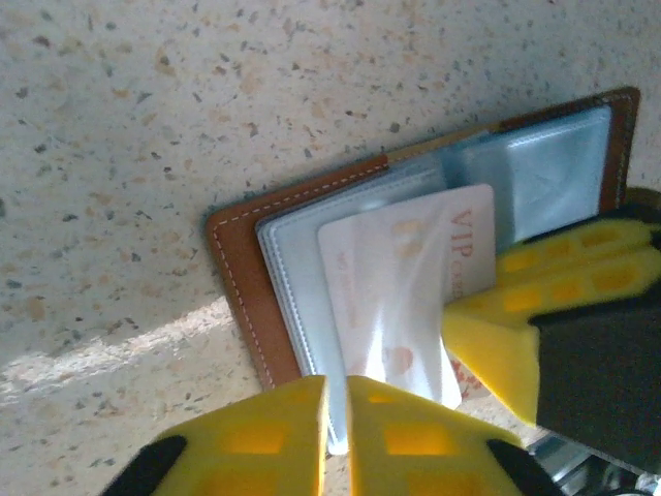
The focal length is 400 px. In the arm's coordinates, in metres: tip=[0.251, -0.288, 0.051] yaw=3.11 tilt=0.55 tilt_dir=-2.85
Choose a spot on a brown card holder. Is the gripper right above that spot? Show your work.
Brown card holder: at (243, 280)
Where the gripper would land: (280, 332)
Gap right in the image: about -0.010 m
Gap up in the image: about 0.018 m
Image right, in the arm's axes = (cos(yaw), sin(yaw)) = (cos(3.11), sin(3.11)) = (-1.000, 0.032)
Image up, in the arm's axes = (-sin(yaw), cos(yaw)) = (-0.032, -1.000)
Move = gap right * image right + gap up * image up = -0.010 * (-1.000, 0.032) + 0.018 * (-0.032, -1.000) = (0.009, -0.018) m
Target = tip + move = (0.251, -0.288) + (0.009, -0.018) = (0.260, -0.306) m
Distance to move = sqrt(0.009^2 + (-0.018)^2) = 0.02012 m
Lined up (within 0.02 m)? 0.02012 >= 0.02, so no
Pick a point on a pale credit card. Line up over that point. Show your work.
Pale credit card: at (398, 284)
Where the gripper would land: (280, 332)
Gap right in the image: about 0.037 m
Gap up in the image: about 0.012 m
Image right, in the arm's axes = (cos(yaw), sin(yaw)) = (cos(3.11), sin(3.11)) = (-1.000, 0.032)
Image up, in the arm's axes = (-sin(yaw), cos(yaw)) = (-0.032, -1.000)
Move = gap right * image right + gap up * image up = 0.037 * (-1.000, 0.032) + 0.012 * (-0.032, -1.000) = (-0.037, -0.011) m
Target = tip + move = (0.251, -0.288) + (-0.037, -0.011) = (0.214, -0.299) m
Distance to move = sqrt((-0.037)^2 + (-0.011)^2) = 0.039 m
Already lined up (within 0.02 m)? 0.039 >= 0.02, so no
